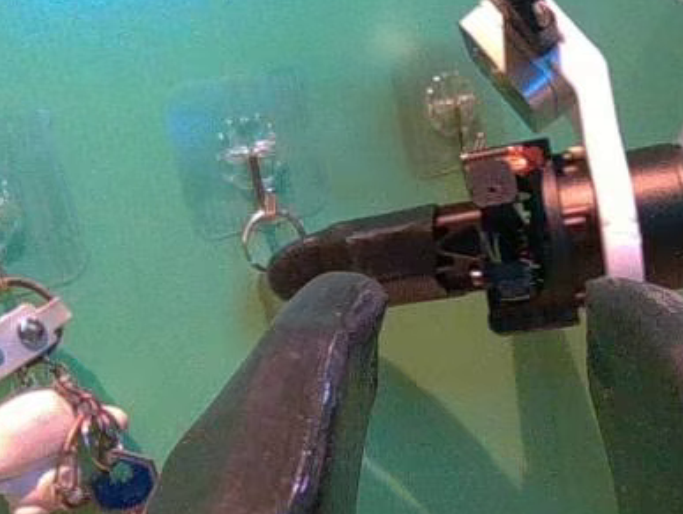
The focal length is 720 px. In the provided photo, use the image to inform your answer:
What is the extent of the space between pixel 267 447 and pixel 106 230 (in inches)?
7.85

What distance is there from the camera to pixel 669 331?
0.08m

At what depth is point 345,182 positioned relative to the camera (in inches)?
11.28

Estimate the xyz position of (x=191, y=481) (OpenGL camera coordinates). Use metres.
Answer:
(-0.013, -0.020, -0.066)

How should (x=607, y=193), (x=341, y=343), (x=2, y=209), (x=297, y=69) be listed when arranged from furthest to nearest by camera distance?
(x=297, y=69) > (x=2, y=209) > (x=607, y=193) > (x=341, y=343)

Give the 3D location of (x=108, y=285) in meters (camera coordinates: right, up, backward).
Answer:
(-0.078, -0.009, -0.252)

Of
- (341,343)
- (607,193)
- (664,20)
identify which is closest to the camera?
(341,343)

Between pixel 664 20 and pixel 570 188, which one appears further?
pixel 664 20

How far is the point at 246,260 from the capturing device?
27.2 cm

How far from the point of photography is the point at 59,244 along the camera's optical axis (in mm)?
244

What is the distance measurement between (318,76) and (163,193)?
0.242 ft

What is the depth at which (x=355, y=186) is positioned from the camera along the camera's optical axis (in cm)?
28.8

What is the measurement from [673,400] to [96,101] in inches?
8.64

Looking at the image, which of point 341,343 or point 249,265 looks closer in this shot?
point 341,343

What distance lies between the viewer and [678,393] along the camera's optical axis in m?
0.07

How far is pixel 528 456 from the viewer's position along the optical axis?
344 mm

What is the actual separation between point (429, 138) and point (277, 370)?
23.8 cm

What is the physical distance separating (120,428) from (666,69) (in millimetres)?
310

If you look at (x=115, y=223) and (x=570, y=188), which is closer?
(x=570, y=188)

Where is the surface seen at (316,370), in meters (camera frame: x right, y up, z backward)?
(-0.002, -0.012, -0.074)

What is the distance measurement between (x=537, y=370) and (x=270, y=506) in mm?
297

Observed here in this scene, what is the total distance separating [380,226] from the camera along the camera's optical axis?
0.759 ft

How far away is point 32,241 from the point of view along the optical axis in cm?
24.0
